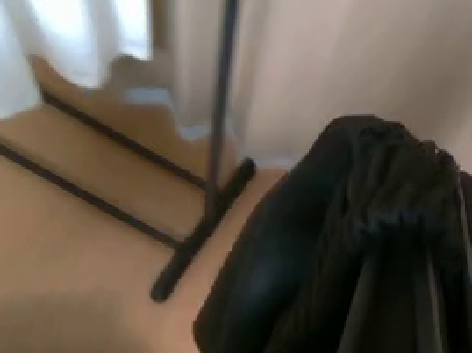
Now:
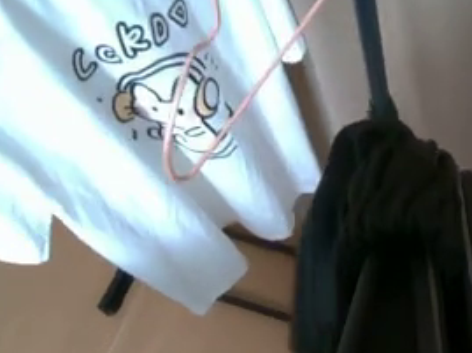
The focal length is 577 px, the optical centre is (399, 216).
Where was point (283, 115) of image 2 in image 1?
out of view
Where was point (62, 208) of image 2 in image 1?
out of view
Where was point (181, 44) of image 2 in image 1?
out of view
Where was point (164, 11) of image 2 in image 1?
out of view
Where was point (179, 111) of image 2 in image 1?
out of view
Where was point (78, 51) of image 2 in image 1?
out of view
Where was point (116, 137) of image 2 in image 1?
out of view
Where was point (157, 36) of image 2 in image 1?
out of view
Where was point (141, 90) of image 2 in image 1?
out of view
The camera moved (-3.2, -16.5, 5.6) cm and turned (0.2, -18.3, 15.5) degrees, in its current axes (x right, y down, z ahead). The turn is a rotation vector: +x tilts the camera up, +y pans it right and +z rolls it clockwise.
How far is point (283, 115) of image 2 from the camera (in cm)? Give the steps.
Match in image 1: out of view, so can't triangulate
Depth ≈ 94.8 cm
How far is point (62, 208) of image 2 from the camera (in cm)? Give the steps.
Match in image 1: out of view, so can't triangulate
Depth ≈ 67.5 cm
